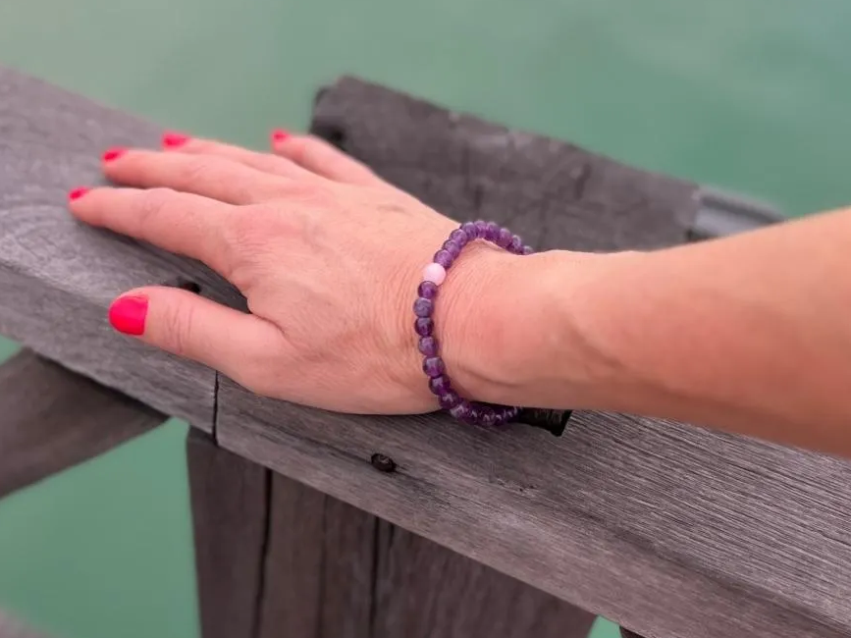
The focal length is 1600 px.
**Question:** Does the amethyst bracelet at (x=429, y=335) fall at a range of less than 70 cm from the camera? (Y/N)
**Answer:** Y

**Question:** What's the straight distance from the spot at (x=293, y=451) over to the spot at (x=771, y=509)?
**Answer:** roughly 16.3 cm

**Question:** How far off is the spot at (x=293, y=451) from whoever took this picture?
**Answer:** roughly 55.4 cm

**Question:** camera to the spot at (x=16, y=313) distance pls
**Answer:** roughly 58.2 cm

